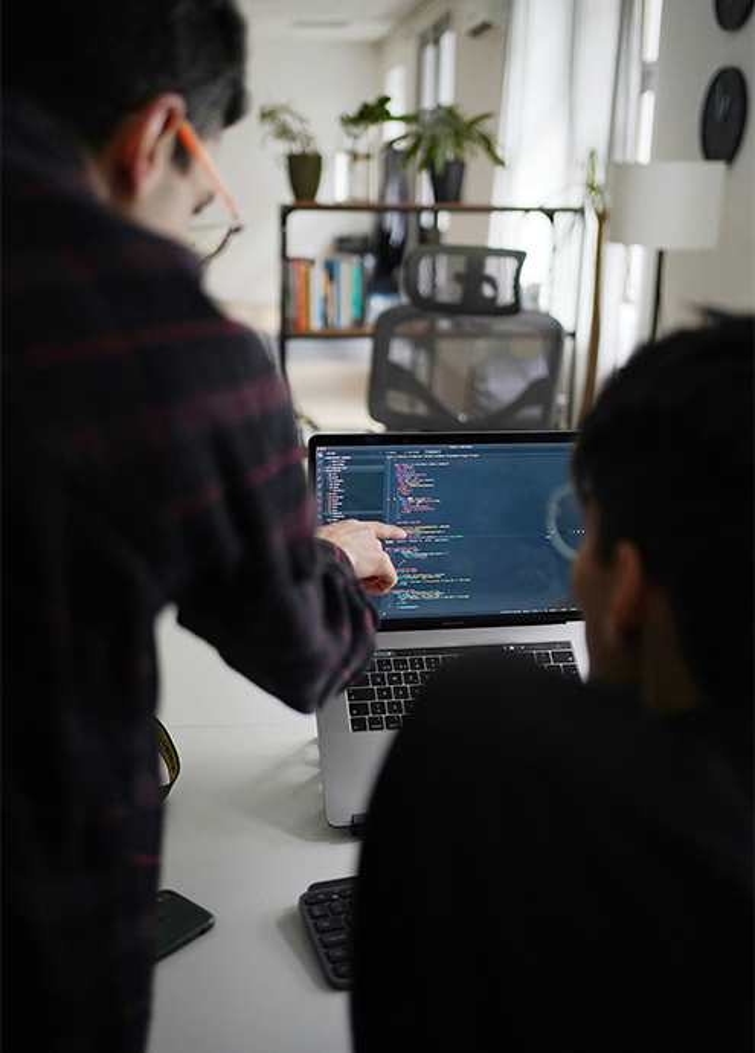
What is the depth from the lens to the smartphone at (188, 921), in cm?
88.5
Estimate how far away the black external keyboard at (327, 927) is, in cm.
87.9
